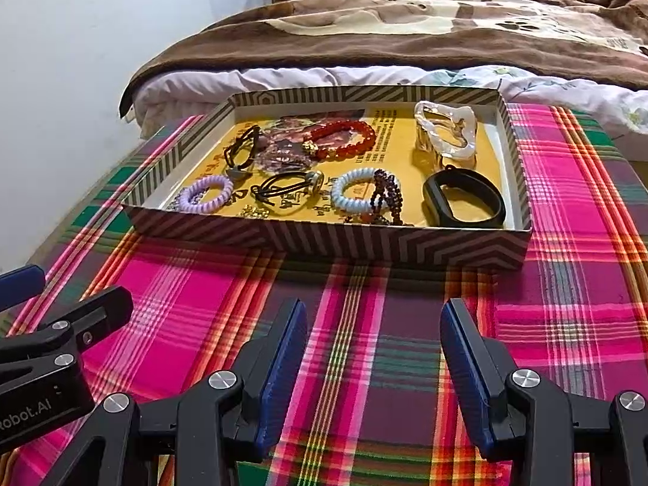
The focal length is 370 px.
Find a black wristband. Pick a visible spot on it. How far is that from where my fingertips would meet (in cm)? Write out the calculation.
Where the fingertips would meet: at (373, 317), depth: about 12.9 cm
Black wristband: at (464, 179), depth: about 28.3 cm
Forward = object depth - fingertip depth = 28.3 - 12.9 = 15.4 cm
Right of the fingertips: about 7.3 cm
Down from the fingertips: about -6.5 cm
Distance = sqrt(forward^2 + right^2 + down^2) = sqrt(15.4^2 + 7.3^2 + (-6.5)^2) = 18.2 cm
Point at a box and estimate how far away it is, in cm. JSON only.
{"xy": [438, 247], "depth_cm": 22.7}
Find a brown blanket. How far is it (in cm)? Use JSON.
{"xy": [602, 36], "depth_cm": 99.0}
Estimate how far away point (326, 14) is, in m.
0.96
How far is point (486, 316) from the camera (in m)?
0.21
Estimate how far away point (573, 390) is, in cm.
16.1
